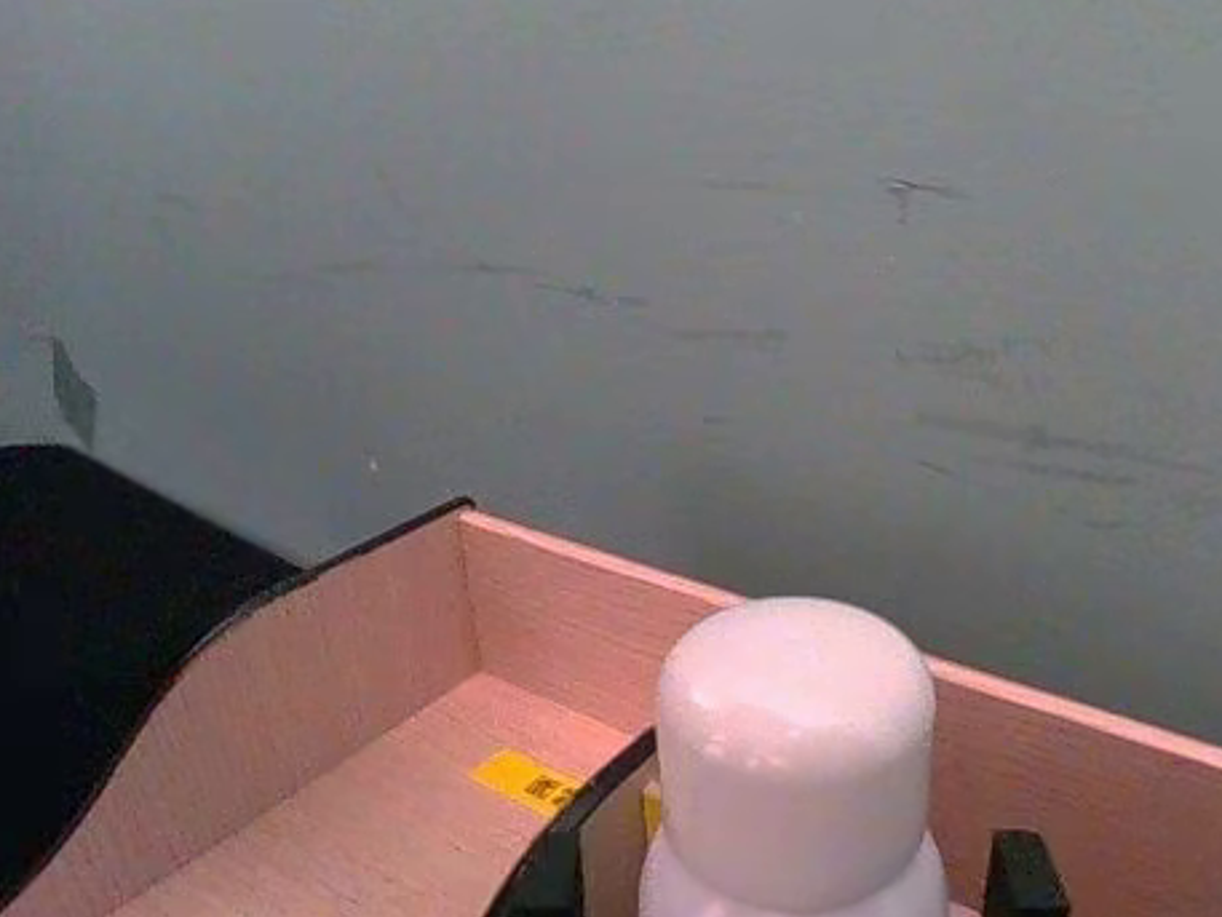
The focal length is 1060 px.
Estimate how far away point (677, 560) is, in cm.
37.9
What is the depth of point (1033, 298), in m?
0.260
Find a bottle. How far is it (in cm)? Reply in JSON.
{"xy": [790, 886], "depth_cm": 12.9}
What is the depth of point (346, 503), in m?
0.515
